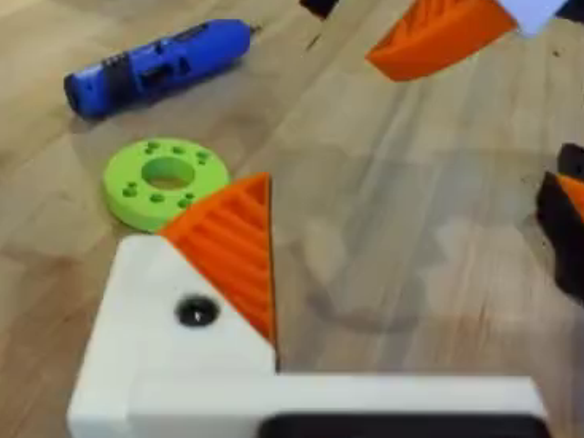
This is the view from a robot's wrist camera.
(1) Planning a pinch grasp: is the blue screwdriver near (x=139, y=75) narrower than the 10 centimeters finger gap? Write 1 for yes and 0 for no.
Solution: 1
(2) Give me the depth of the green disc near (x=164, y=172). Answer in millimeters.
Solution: Approx. 432 millimeters
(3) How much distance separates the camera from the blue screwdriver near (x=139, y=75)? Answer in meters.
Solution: Approx. 0.489 meters
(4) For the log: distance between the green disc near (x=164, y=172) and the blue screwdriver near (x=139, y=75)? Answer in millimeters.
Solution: Approx. 104 millimeters
